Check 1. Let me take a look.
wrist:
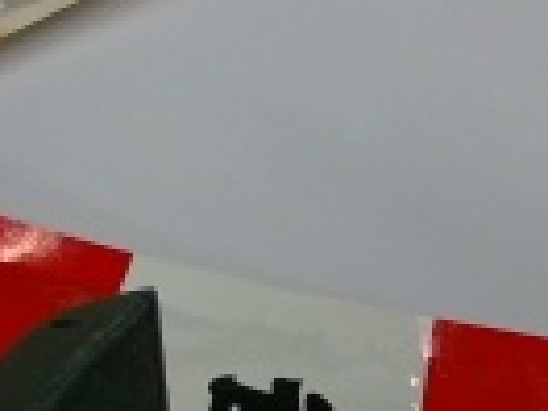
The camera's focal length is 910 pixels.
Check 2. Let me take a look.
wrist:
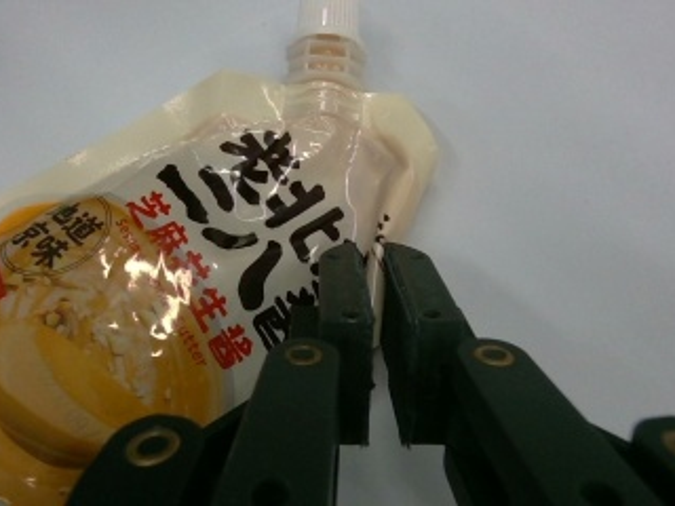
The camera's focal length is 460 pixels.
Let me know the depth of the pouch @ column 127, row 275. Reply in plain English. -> The camera is 10 centimetres from the pouch @ column 127, row 275.
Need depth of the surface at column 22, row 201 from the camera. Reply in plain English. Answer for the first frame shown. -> I'd say 19 centimetres.
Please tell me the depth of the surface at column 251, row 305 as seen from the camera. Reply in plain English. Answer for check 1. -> Roughly 17 centimetres.
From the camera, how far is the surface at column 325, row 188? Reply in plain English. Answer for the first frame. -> Somewhere near 19 centimetres.
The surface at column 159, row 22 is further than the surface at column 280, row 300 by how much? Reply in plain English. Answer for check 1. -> The surface at column 159, row 22 sits 6 centimetres further back.
